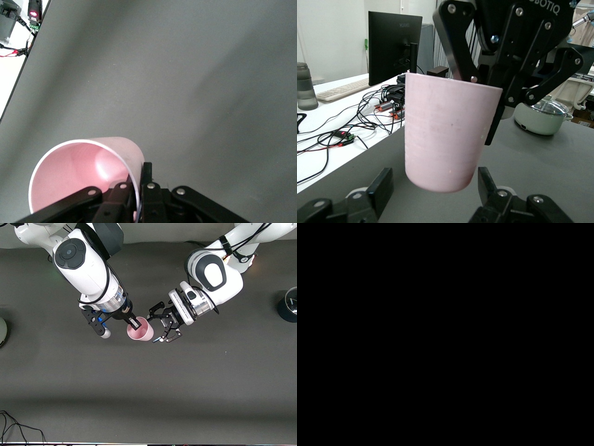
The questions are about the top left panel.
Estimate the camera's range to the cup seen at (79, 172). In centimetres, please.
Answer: Around 19.3 centimetres.
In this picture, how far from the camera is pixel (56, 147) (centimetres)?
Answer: The camera is 14.7 centimetres from pixel (56, 147).
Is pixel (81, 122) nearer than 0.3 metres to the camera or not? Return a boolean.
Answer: False
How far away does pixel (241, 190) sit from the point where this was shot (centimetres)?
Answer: Approximately 56.6 centimetres.
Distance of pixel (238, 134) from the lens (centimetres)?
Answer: I'd say 51.6 centimetres.
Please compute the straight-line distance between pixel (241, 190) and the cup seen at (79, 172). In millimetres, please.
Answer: Roughly 554 millimetres in a straight line.
